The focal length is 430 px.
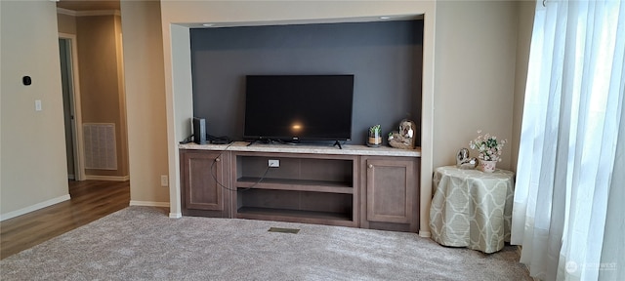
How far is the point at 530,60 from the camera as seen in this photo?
314 cm

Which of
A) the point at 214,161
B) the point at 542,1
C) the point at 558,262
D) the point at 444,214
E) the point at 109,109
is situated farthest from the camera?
the point at 109,109

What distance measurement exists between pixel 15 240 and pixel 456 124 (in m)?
4.09

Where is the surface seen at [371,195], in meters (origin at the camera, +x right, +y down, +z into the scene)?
(0.54, 0.50, 3.97)

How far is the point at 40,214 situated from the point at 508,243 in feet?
15.2

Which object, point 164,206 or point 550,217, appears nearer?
point 550,217

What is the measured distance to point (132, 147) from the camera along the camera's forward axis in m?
4.90

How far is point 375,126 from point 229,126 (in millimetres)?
1548

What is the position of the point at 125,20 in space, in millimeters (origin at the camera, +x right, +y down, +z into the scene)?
(-2040, -1315, 4734)

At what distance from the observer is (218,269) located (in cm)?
312

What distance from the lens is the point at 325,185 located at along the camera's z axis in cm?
415

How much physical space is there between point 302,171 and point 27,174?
3.03m

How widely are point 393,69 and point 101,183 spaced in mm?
4519

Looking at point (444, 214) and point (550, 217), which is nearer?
point (550, 217)

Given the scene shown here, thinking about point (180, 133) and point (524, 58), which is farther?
point (180, 133)

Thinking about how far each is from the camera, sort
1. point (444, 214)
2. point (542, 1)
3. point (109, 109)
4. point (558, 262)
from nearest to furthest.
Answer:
point (558, 262) < point (542, 1) < point (444, 214) < point (109, 109)

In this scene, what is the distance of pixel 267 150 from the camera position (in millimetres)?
4148

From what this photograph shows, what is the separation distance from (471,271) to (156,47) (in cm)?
377

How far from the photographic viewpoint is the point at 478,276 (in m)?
3.01

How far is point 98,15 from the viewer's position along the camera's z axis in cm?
612

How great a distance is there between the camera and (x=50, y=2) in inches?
197

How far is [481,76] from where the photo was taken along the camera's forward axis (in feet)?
13.0

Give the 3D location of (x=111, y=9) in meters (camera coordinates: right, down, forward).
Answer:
(-2.77, -1.81, 6.00)
